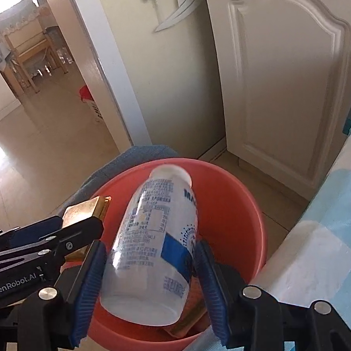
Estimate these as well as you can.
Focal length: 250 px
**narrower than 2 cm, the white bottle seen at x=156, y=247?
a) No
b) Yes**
a)

